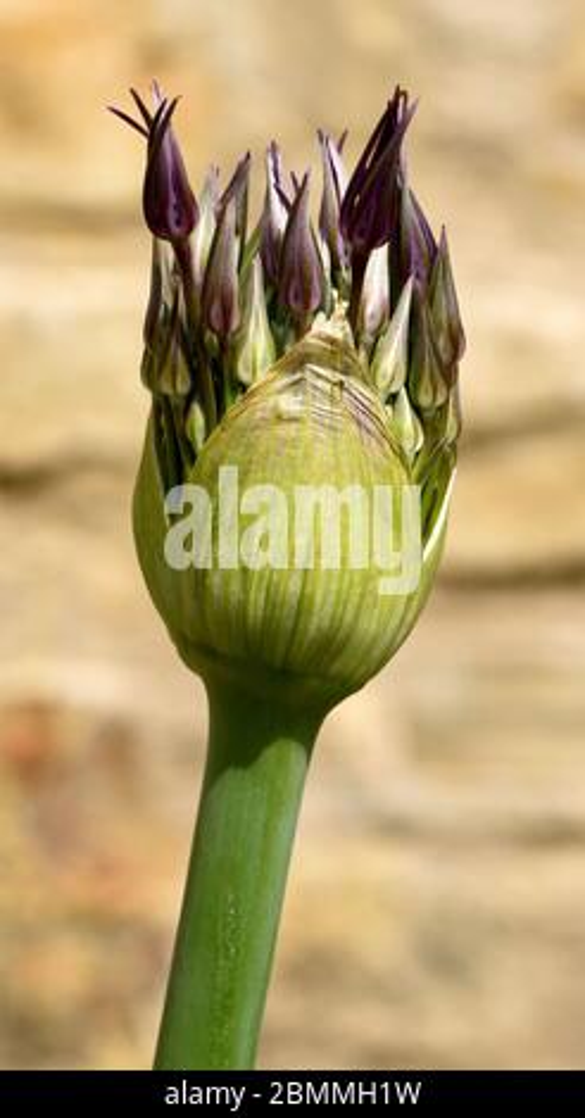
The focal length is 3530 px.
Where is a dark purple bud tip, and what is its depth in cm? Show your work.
Pixel: (376, 181)
Edge pixels: (357, 255), (400, 89)
Apparent size = sqrt((400 - 357)**2 + (255 - 89)**2) = 171 px
Real size ~ 1.2 cm
Distance from the camera = focal length * real size / apparent size = 3530 * 1.2 / 171 = 24.8 cm
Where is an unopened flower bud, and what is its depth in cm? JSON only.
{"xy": [300, 260], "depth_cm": 24.6}
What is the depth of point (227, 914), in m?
0.250
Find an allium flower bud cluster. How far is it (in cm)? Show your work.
Pixel: (281, 353)
Edge pixels: (291, 667), (319, 134)
Apparent size = sqrt((319 - 291)**2 + (667 - 134)**2) = 534 px
Real size ~ 3.7 cm
Distance from the camera = focal length * real size / apparent size = 3530 * 3.7 / 534 = 24.5 cm
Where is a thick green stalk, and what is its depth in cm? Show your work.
Pixel: (236, 881)
Edge pixels: (203, 1066), (265, 700)
Apparent size = sqrt((265 - 203)**2 + (1066 - 700)**2) = 371 px
Real size ~ 2.7 cm
Distance from the camera = focal length * real size / apparent size = 3530 * 2.7 / 371 = 25.7 cm
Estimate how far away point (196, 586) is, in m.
0.250
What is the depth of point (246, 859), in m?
0.252
